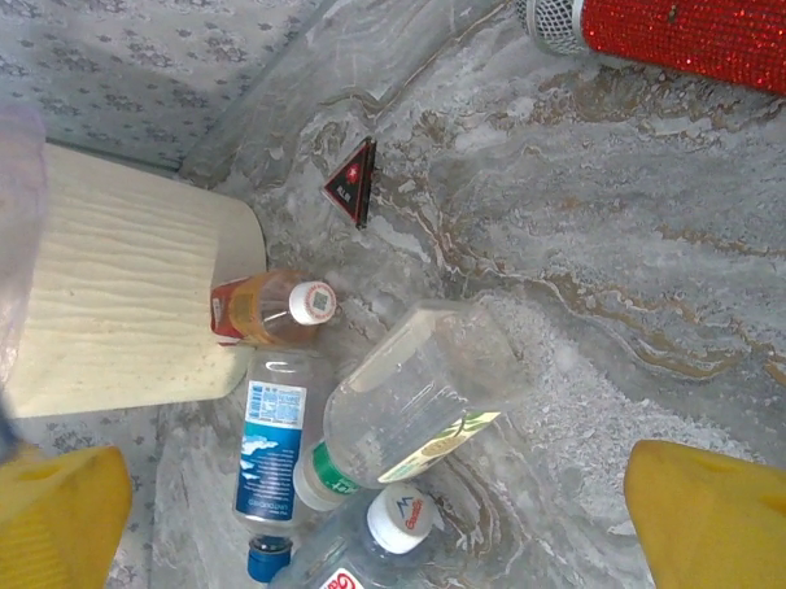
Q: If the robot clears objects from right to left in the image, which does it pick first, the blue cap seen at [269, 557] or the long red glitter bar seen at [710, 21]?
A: the long red glitter bar
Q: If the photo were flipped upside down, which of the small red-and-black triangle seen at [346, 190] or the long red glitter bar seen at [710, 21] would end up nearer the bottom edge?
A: the long red glitter bar
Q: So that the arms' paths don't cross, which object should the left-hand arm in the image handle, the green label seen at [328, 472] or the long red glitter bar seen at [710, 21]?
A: the green label
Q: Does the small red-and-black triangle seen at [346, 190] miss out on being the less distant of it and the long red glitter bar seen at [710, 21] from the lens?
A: yes
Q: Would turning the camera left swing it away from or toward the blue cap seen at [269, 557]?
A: toward
